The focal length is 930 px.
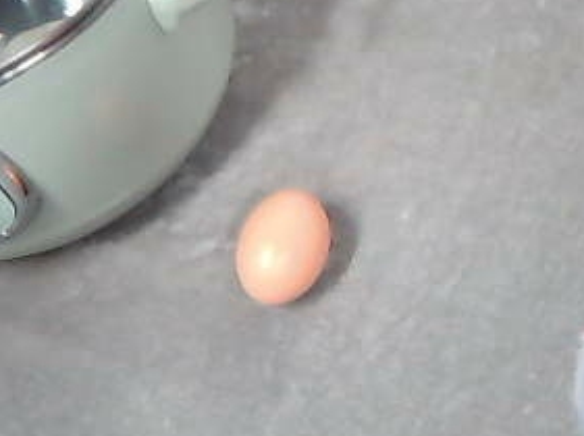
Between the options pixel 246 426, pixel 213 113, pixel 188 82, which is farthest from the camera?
pixel 213 113

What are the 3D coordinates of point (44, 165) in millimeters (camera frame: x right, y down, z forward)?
(-111, -24, 418)

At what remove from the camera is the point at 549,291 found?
42.7cm

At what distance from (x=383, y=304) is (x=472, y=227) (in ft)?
0.190

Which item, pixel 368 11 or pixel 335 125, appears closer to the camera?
pixel 335 125

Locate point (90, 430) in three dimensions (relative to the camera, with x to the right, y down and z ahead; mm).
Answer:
(-93, 99, 438)

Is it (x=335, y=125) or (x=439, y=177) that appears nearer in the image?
(x=439, y=177)

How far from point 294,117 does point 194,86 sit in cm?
7.0

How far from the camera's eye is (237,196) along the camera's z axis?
490 millimetres

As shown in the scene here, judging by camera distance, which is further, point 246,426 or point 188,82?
point 188,82

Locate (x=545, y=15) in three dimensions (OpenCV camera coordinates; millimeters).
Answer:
(138, -110, 508)

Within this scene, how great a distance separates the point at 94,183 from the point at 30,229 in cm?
3.8

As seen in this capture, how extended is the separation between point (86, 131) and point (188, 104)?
2.42 inches

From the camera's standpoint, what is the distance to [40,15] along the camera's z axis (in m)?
0.545

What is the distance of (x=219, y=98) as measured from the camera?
0.489 m

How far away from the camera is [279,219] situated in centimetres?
43.4

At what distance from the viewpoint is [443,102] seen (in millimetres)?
492

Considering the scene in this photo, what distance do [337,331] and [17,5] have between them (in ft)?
0.897

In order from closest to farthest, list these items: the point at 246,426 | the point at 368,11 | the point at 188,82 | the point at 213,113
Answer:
1. the point at 246,426
2. the point at 188,82
3. the point at 213,113
4. the point at 368,11

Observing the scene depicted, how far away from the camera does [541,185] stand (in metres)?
0.455

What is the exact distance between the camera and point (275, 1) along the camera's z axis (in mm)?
555

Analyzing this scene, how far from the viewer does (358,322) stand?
0.438m

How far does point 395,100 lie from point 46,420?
24.0cm
